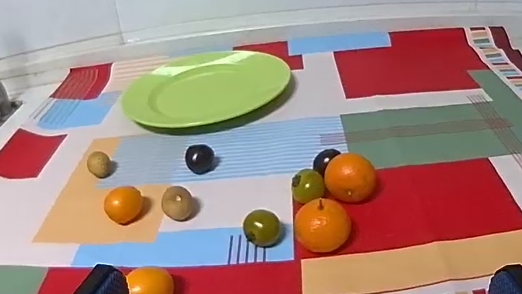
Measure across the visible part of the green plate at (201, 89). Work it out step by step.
True span ≈ 21.7 cm
Edges: (122, 103), (290, 74)
Apparent span = √((290 - 122)² + (103 - 74)²) = 170 px
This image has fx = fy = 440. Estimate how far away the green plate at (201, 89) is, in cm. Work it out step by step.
Distance from the camera = focal length · true span / apparent span = 440 · 21.7 / 170 = 56.2 cm
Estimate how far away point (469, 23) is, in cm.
65.7
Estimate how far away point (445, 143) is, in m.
0.42
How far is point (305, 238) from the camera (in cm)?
29.9
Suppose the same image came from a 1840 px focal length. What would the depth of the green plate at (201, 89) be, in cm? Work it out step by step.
Distance from the camera = focal length · true span / apparent span = 1840 · 21.7 / 170 = 234.9 cm
